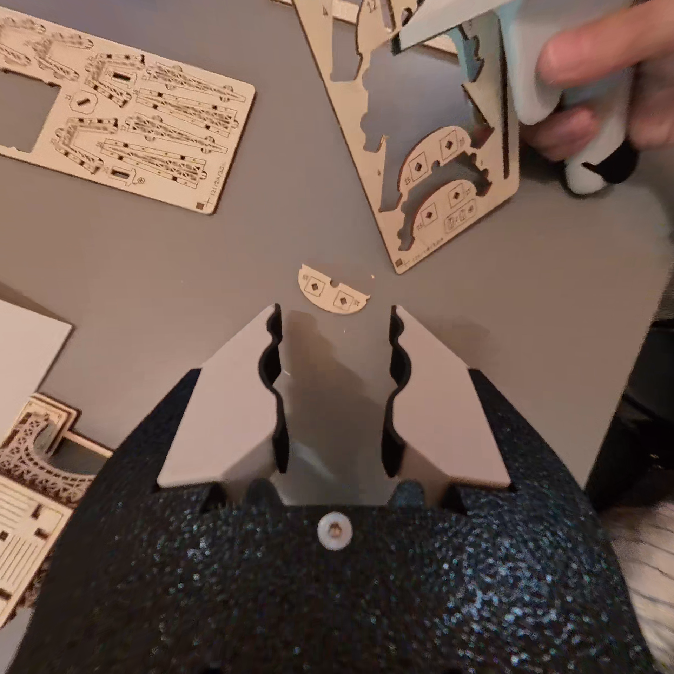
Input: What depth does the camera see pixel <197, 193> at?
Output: 6.7 inches.
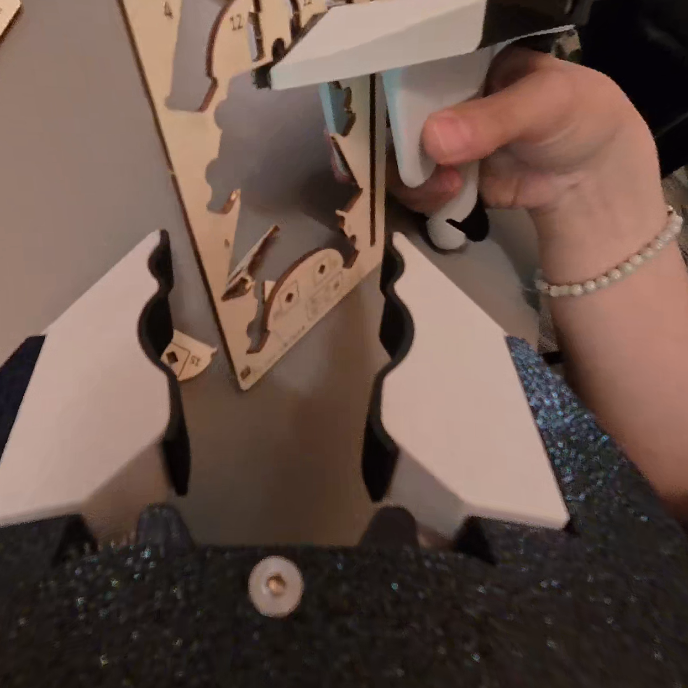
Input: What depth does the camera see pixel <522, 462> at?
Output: 3.0 inches.
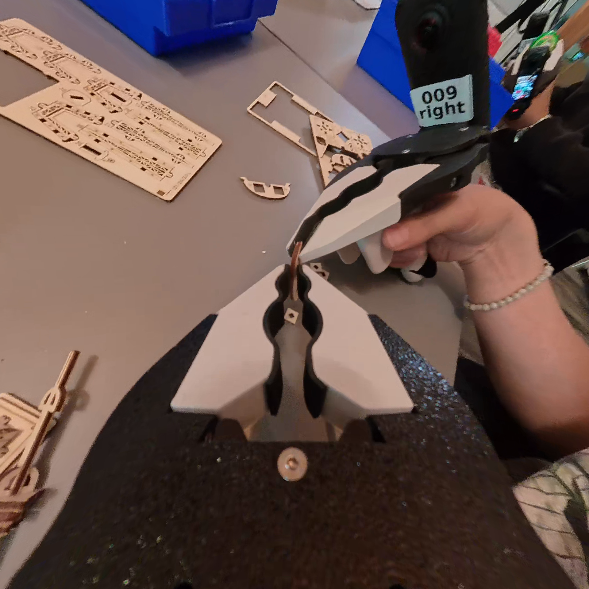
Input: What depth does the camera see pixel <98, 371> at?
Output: 4.8 inches.
